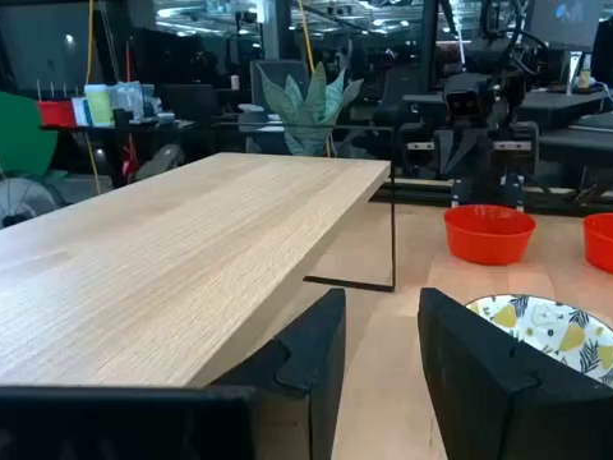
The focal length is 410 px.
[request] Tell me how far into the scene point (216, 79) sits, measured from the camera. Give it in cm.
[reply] Approximately 342.5 cm.
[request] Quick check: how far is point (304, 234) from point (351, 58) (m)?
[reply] Approximately 2.877 m.
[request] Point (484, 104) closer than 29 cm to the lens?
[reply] No.
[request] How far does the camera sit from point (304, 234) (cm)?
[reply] Approximately 25.3 cm.
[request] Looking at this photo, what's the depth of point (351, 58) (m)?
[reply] Approximately 2.851 m.
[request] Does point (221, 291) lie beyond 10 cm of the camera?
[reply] Yes.
